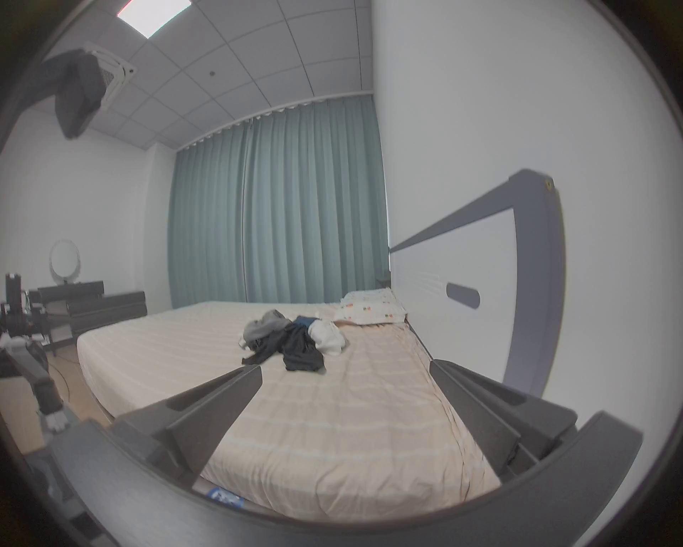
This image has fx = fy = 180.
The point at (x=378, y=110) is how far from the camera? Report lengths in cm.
153.9 cm
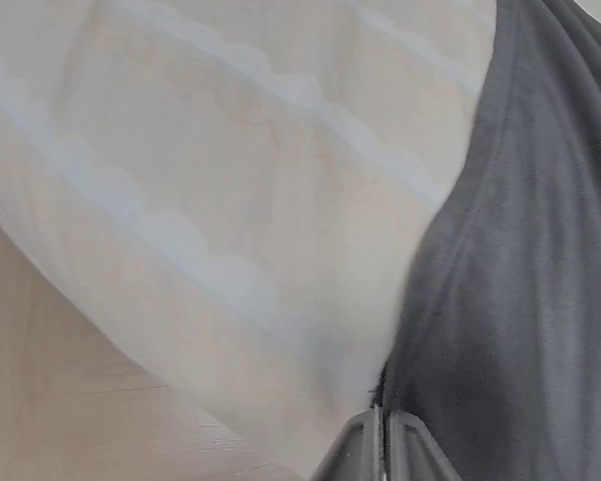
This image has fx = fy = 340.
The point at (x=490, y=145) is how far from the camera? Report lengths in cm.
13.6 cm
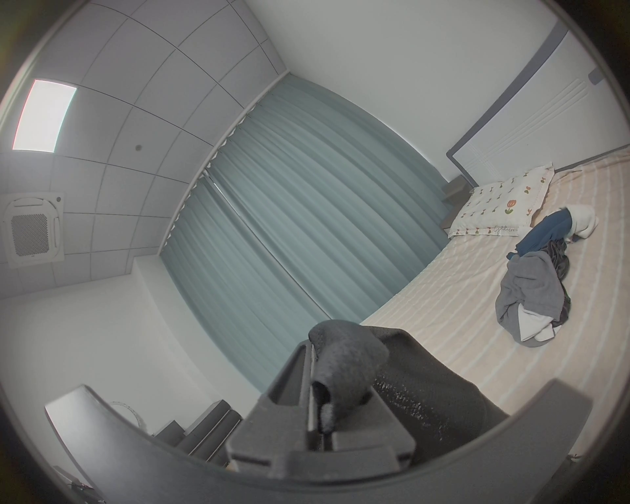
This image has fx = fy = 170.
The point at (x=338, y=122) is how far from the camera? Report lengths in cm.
144.8 cm
